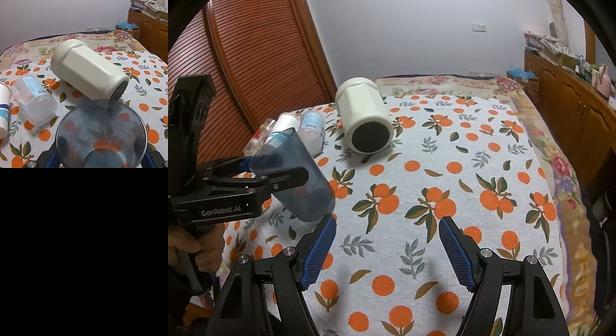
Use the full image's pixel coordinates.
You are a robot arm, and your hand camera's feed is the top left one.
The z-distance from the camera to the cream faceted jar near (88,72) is 20.0 centimetres.
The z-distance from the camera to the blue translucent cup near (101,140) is 12.5 centimetres.
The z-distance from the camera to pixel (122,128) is 11.0 centimetres.
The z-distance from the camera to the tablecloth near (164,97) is 24.7 centimetres.
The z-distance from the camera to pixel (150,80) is 29.1 centimetres.
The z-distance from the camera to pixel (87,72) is 20.1 centimetres.
